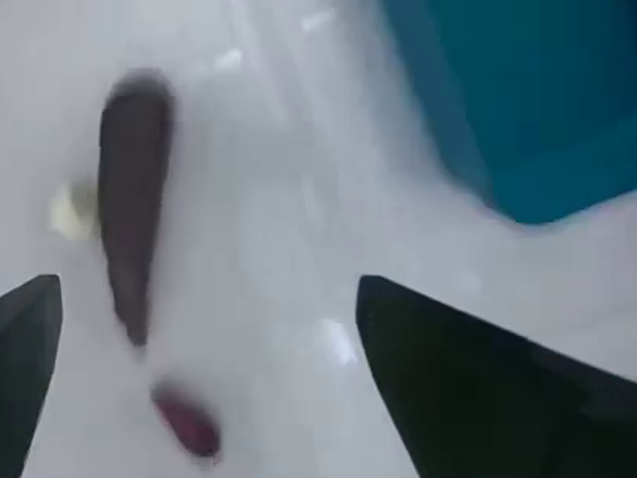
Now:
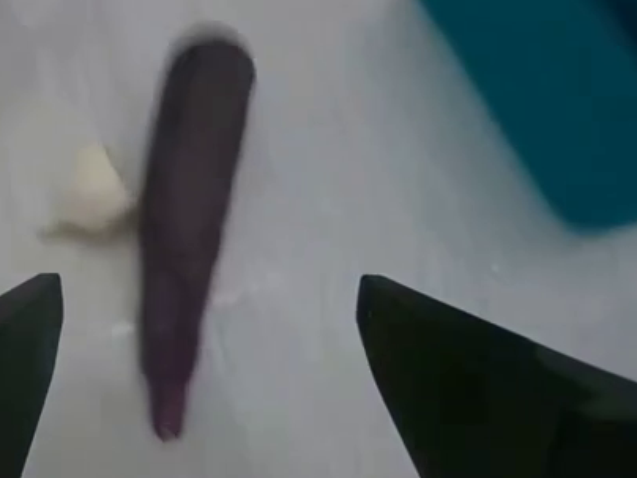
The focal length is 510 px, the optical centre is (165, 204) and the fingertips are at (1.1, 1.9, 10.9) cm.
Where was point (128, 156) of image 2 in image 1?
[91, 189]
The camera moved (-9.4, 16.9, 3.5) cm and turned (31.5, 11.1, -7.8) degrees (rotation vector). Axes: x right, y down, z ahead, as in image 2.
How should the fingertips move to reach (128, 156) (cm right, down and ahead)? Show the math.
Same point in image 1: (91, 189)
Lens distortion: small
Without the rotation = (91, 189) rotated by (-31.5, -11.1, 7.8) degrees = (-55, 483)
Parallax in y = 483 − 156 = 327 px
Pixels from centre = 483 − 204 = 279 px
Depth = (focal length × move down − pixels from centre × move ahead) / parallax = (510 × 16.9 − 279 × 3.5) / 327 = (8619 − 976.5) / 327 = 7642.5 / 327 = 23.4 cm
Right of the camera = (x − centre x) × depth / focal length = (128 − 165) × 23.4 / 510 = -1.7 cm
Down from the camera = (y − centre y) × depth / focal length = (156 − 204) × 23.4 / 510 = -2.2 cm
Offset = (right, down, depth) − fingertips = (-1.7, -2.2, 23.4) − (1.1, 1.9, 10.9) = (-2.8, -4.1, 12.5) cm
Between the fingers? no
